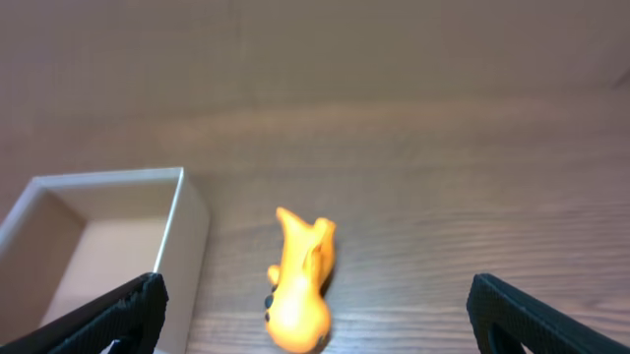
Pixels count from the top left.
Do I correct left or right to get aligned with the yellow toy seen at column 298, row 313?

left

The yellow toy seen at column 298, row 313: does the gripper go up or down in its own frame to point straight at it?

down

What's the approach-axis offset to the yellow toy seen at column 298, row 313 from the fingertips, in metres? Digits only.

0.15

